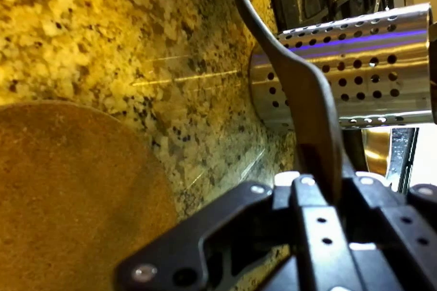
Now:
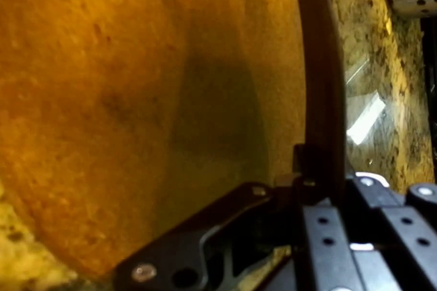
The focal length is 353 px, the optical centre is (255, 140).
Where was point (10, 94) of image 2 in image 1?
out of view
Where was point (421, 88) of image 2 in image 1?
hidden
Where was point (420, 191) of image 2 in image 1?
on the gripper
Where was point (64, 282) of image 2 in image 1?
out of view
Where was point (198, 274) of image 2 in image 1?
on the gripper
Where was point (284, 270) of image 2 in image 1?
on the gripper
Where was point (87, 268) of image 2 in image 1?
out of view
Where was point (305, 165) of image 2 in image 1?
on the gripper
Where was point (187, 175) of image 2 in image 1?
out of view
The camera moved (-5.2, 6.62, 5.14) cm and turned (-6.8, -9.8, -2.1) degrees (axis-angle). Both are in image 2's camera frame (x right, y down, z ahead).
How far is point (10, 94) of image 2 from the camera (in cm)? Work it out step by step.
Match in image 1: out of view, so can't triangulate
Estimated depth: about 10.6 cm
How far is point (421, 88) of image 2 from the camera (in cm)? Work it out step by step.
Match in image 1: hidden, so can't triangulate
Estimated depth: about 44.3 cm
